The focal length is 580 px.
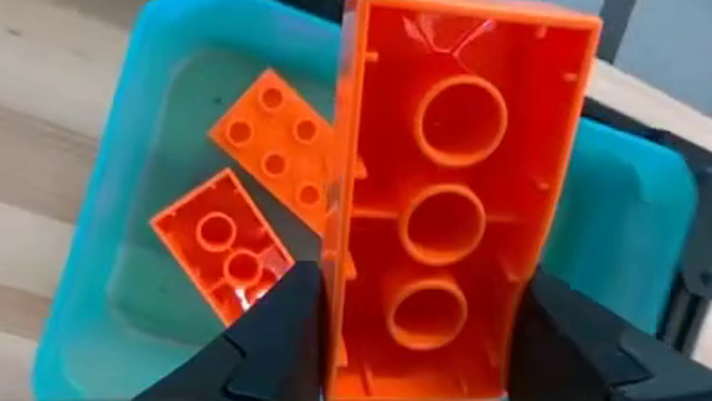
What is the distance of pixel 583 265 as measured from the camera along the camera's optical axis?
23.8cm

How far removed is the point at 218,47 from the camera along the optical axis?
0.698ft

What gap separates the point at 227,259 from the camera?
0.20 metres

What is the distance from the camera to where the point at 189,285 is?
0.22m

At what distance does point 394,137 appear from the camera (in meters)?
0.08

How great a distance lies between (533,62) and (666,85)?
141.5cm

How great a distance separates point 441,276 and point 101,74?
0.17 metres

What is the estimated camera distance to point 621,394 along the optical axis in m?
0.06

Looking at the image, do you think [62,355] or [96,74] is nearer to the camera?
[62,355]

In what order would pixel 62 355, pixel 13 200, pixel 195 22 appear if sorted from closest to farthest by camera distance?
1. pixel 62 355
2. pixel 195 22
3. pixel 13 200

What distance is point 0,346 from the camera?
8.16 inches

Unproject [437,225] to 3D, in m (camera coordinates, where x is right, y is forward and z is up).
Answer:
(0.013, 0.090, -0.004)

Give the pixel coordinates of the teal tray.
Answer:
(124, 200)

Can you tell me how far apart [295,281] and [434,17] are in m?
0.05

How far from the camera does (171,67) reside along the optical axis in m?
0.21

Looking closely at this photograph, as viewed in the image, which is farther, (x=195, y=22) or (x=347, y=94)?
(x=195, y=22)

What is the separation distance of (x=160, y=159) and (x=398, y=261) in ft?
0.49

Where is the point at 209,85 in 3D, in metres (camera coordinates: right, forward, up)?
(-0.055, 0.215, 0.043)
